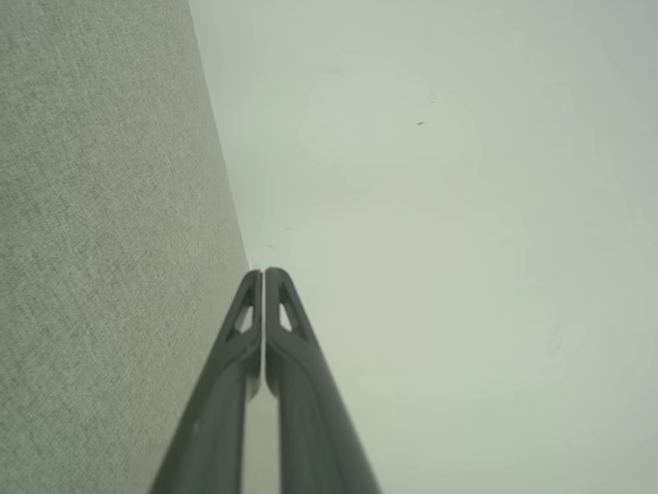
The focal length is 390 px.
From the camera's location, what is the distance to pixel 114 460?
7.94 inches

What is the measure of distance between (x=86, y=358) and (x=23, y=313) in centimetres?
4.7

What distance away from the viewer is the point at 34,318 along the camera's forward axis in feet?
0.516

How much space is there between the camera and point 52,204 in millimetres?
176

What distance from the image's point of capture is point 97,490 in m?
0.186

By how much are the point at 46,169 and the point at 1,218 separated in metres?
0.038

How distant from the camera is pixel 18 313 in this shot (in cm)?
15.0

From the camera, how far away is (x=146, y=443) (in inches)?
9.08

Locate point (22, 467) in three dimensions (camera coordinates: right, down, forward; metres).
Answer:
(-0.133, 0.097, 0.143)

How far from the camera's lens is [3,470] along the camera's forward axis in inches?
5.27

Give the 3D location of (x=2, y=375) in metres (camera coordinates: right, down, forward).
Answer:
(-0.136, 0.054, 0.139)

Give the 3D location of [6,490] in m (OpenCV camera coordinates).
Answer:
(-0.134, 0.103, 0.134)

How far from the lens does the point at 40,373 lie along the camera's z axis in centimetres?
15.8

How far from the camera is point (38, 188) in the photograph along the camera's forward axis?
16.8 cm
